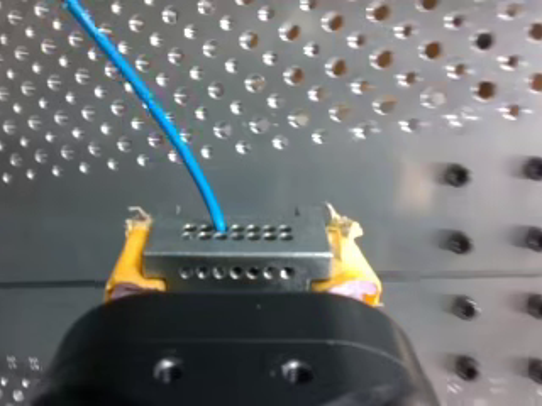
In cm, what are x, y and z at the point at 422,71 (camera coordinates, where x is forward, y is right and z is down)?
(22.9, 6.6, -5.7)

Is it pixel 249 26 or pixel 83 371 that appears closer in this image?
pixel 83 371

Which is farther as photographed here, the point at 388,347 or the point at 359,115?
the point at 359,115

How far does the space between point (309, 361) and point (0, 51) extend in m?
0.301

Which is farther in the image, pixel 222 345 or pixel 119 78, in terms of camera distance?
pixel 119 78

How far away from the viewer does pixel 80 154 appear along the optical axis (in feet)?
0.960

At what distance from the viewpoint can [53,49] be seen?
0.949 ft

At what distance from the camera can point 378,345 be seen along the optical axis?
0.080m

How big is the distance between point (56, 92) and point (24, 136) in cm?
3.7

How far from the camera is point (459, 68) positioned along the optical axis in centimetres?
22.4

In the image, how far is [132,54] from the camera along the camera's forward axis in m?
0.271

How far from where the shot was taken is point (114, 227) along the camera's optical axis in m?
0.294

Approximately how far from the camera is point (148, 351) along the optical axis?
0.075m

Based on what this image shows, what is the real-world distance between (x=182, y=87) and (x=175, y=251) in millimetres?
172

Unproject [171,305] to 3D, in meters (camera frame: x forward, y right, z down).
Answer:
(0.085, -0.017, 0.017)

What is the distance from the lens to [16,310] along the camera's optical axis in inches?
12.94

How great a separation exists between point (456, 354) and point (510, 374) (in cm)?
2.3

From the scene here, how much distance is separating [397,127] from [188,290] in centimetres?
15.2

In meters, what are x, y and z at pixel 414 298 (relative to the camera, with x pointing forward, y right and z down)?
(0.242, 0.066, 0.045)

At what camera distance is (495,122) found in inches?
8.71

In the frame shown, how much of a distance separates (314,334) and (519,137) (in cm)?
17.5
